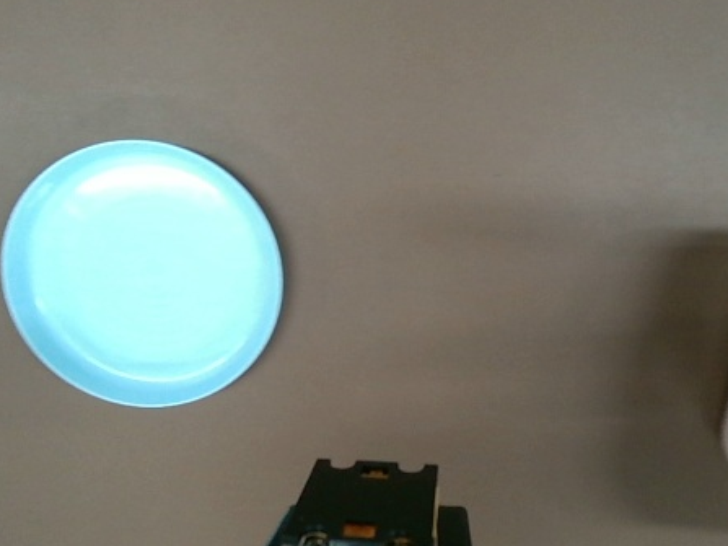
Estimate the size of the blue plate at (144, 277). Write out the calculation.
Physical size: about 18.8 cm
Opposite edges: (2, 273), (280, 273)
Apparent size = 280 - 2 = 278 px
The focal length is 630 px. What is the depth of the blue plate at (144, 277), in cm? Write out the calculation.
Distance from the camera = focal length * physical size / apparent size = 630 * 18.8 / 278 = 42.6 cm
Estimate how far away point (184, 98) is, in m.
0.43
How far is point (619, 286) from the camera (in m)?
0.49
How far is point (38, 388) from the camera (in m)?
0.46
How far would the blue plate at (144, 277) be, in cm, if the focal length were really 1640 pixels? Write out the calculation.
Distance from the camera = focal length * physical size / apparent size = 1640 * 18.8 / 278 = 110.9 cm
